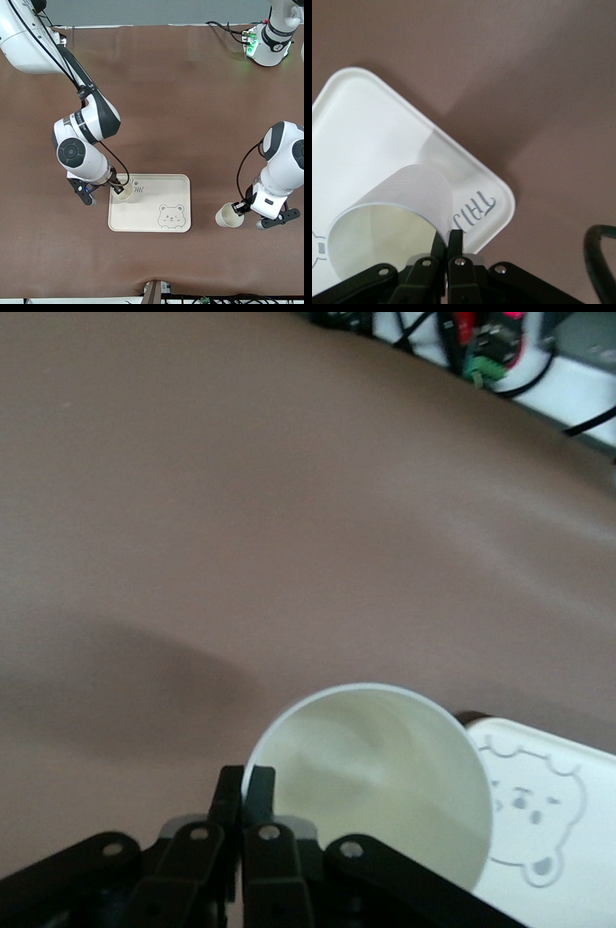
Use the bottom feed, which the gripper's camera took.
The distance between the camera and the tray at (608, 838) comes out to 14.3 inches.
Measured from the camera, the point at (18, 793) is 10.4 inches away.
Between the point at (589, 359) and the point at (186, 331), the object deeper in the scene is the point at (589, 359).
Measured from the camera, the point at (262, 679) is 11.9 inches away.
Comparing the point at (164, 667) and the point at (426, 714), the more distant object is the point at (164, 667).
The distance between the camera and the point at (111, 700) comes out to 11.0 inches.
